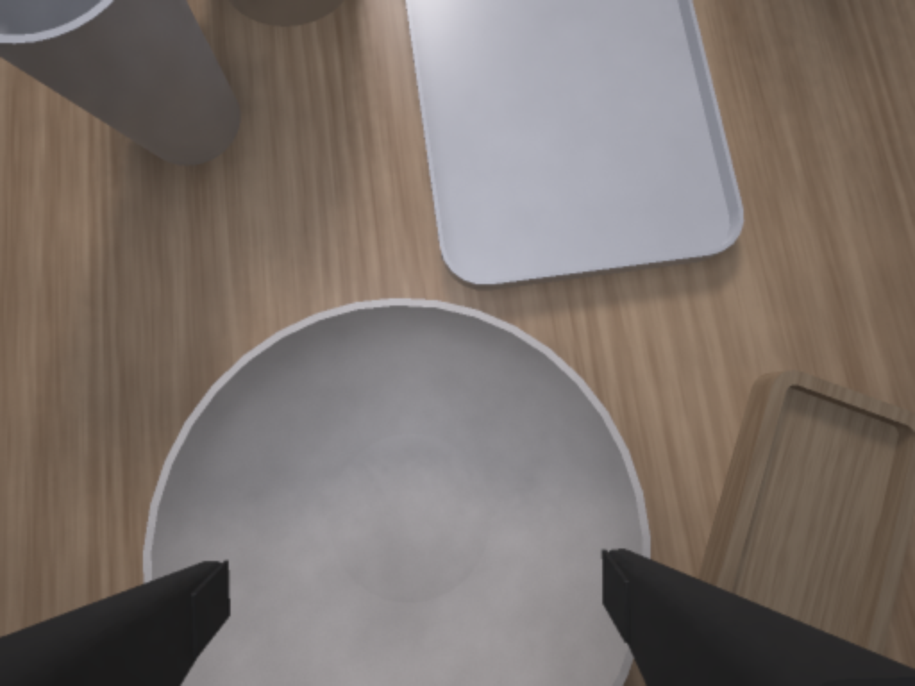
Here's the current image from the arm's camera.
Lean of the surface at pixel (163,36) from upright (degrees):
7°
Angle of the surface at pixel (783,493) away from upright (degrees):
90°
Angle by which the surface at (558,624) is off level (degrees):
47°
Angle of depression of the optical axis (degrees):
82°
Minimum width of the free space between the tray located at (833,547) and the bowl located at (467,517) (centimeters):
5.3 cm
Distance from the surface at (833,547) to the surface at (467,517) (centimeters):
17.0 cm
